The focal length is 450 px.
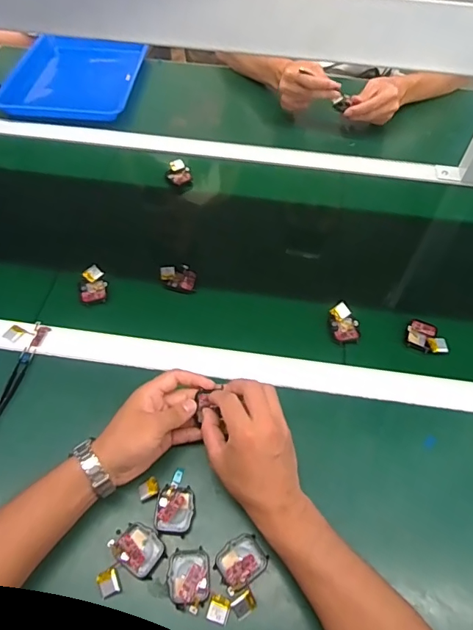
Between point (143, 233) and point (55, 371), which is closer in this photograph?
point (55, 371)

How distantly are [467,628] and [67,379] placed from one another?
48.1 cm

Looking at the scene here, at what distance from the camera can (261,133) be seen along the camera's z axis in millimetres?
1014

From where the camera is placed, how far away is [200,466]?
49.4 centimetres

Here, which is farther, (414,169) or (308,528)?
(414,169)

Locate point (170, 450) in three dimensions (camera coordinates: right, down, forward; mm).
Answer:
(-73, 150, 499)

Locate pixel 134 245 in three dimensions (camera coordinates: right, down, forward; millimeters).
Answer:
(-391, -267, 1739)

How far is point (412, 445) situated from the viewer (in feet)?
1.708

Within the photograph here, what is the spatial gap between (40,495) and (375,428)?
1.174 ft

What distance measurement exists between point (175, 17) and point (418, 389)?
1.507ft

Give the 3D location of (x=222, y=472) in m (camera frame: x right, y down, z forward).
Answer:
(-0.013, 0.149, 0.429)

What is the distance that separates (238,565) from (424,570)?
0.184m

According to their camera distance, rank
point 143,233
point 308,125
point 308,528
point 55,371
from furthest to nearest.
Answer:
point 143,233, point 308,125, point 55,371, point 308,528

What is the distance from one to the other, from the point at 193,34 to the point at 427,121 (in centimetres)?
75.6

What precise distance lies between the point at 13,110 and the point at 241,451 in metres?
0.771

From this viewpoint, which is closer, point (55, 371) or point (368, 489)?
point (368, 489)

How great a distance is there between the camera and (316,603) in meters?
0.381

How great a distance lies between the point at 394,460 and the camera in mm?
509

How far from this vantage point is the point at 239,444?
411mm

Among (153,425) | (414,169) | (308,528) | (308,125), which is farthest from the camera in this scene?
(308,125)

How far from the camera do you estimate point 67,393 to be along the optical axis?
0.532 meters

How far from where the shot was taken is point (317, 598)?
0.381 m

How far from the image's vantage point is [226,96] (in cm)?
100.2
